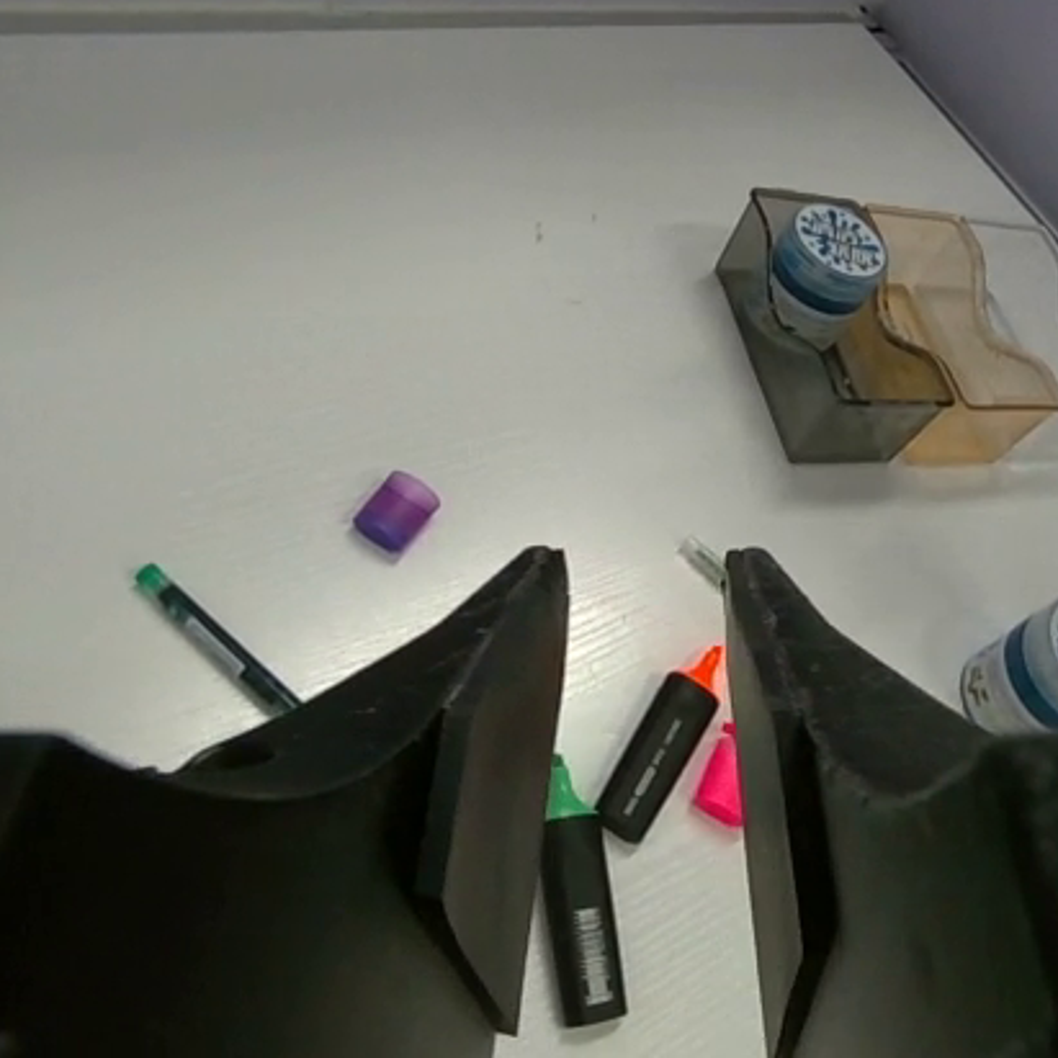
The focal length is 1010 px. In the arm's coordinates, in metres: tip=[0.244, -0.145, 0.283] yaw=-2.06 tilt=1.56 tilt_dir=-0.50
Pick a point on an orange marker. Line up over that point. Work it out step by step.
Orange marker: pixel (683, 709)
Going straight down, the gripper lands at: (373, 959)
Offset right in the image ≈ 0.112 m
Offset up in the image ≈ 0.106 m
Image right, in the arm's axes = (cos(yaw), sin(yaw)) = (cos(-2.06), sin(-2.06)) = (-0.470, -0.883)
Image up, in the arm's axes = (-sin(yaw), cos(yaw)) = (0.883, -0.470)
Move = offset right · image right + offset up · image up = 0.112 · (-0.470, -0.883) + 0.106 · (0.883, -0.470) = (0.041, -0.149) m
Goal = tip + move = (0.244, -0.145) + (0.041, -0.149) = (0.285, -0.294) m
Distance to move = √(0.041² + (-0.149)²) = 0.155 m
Lined up before moving (within 0.02 m)? 0.155 ≥ 0.02, so no
